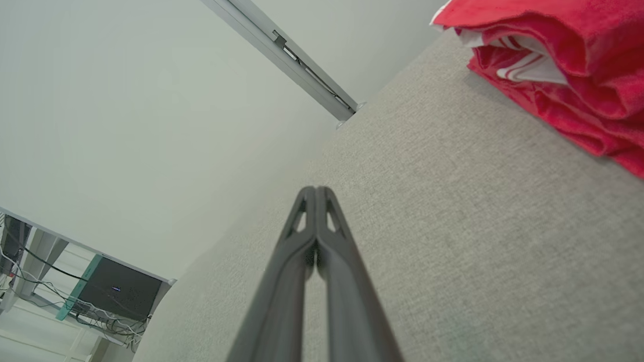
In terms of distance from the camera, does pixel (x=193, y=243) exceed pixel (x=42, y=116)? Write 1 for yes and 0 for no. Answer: 1
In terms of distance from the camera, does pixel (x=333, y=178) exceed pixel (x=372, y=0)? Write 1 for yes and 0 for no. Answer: 0
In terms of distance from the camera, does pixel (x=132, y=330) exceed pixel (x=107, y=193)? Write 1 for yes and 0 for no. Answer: 1
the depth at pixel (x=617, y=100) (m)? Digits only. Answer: 0.123
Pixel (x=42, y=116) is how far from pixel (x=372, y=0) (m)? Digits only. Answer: 0.851
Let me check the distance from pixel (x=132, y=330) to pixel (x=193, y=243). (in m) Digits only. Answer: 1.531
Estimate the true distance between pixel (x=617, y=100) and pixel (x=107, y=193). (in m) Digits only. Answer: 1.093
